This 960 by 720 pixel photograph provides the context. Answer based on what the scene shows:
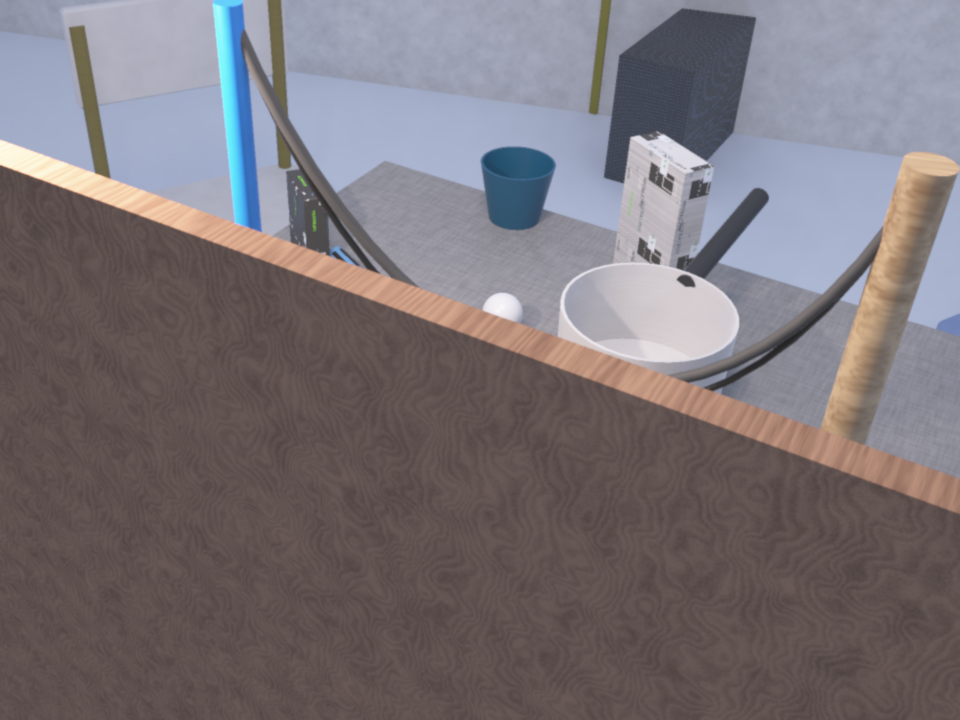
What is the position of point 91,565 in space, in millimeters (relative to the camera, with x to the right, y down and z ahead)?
(-273, 144, 757)

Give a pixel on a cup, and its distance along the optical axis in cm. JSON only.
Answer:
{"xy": [516, 195], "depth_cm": 129.1}

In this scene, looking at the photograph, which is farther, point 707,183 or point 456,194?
point 456,194

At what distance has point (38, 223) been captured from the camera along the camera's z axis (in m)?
0.581

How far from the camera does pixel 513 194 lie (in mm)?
1290

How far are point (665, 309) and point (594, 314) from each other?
74 millimetres

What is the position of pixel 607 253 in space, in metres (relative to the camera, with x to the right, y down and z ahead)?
(0.153, -0.128, 1.296)

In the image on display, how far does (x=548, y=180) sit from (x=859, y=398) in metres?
0.703

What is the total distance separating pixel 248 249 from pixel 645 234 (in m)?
0.749

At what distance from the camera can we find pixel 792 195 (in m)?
3.330

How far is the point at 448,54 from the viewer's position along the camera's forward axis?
12.323 feet

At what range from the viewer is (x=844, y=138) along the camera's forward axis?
141.84 inches

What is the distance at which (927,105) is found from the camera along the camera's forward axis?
347.8 cm

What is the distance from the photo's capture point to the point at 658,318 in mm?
1126

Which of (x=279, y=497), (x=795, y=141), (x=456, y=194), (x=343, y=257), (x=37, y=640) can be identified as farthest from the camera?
(x=795, y=141)

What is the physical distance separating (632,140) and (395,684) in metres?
0.719

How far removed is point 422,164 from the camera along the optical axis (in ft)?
11.091

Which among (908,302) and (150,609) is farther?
(150,609)
